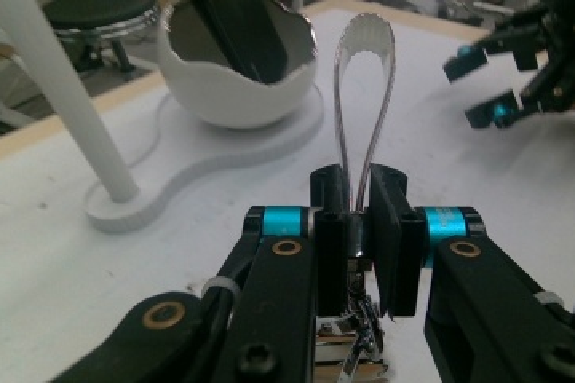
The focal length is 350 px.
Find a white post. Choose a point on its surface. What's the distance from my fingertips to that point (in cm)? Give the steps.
Where the fingertips would meet: at (353, 214), depth ≈ 11.4 cm
White post: at (71, 101), depth ≈ 20.4 cm
Forward = object depth - fingertip depth = 20.4 - 11.4 = 9.0 cm
Right of the fingertips ≈ -16.0 cm
Down from the fingertips ≈ -6.1 cm
Straight-line distance = sqrt(forward^2 + right^2 + down^2) = sqrt(9.0^2 + (-16.0)^2 + (-6.1)^2) = 19.3 cm
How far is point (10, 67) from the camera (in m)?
1.773
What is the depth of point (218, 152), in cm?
29.9
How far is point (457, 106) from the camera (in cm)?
37.8
